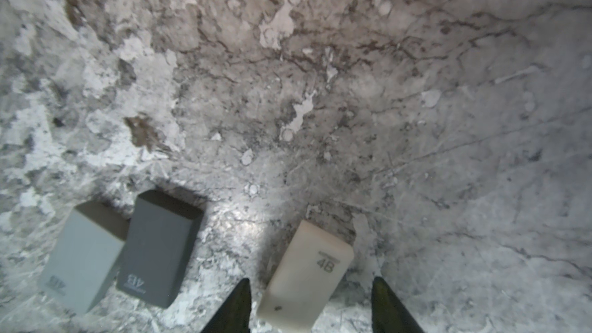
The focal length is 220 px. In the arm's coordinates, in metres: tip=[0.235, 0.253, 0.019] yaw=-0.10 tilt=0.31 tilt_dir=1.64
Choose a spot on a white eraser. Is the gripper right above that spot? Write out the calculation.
White eraser: pixel (319, 256)
Going straight down, the gripper lands at: (314, 294)
Offset right in the image ≈ 0.002 m
Offset up in the image ≈ 0.016 m
Image right, in the arm's axes = (cos(yaw), sin(yaw)) = (cos(-0.10), sin(-0.10)) = (0.995, -0.100)
Image up, in the arm's axes = (-sin(yaw), cos(yaw)) = (0.100, 0.995)
Move = offset right × image right + offset up × image up = 0.002 × (0.995, -0.100) + 0.016 × (0.100, 0.995) = (0.004, 0.016) m
New position = tip + move = (0.235, 0.253) + (0.004, 0.016) = (0.239, 0.269) m
Length of the move = √(0.004² + 0.016²) = 0.016 m
Lined up (within 0.02 m)? 0.016 < 0.02, so yes
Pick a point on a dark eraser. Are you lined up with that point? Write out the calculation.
Dark eraser: pixel (165, 220)
Going straight down, the gripper lands at: (314, 294)
Offset right in the image ≈ -0.060 m
Offset up in the image ≈ 0.029 m
Image right, in the arm's axes = (cos(yaw), sin(yaw)) = (cos(-0.10), sin(-0.10)) = (0.995, -0.100)
Image up, in the arm's axes = (-sin(yaw), cos(yaw)) = (0.100, 0.995)
Move = offset right × image right + offset up × image up = -0.060 × (0.995, -0.100) + 0.029 × (0.100, 0.995) = (-0.057, 0.035) m
New position = tip + move = (0.235, 0.253) + (-0.057, 0.035) = (0.178, 0.288) m
Length of the move = √((-0.057)² + 0.035²) = 0.067 m
Lined up (within 0.02 m)? 0.067 ≥ 0.02, so no
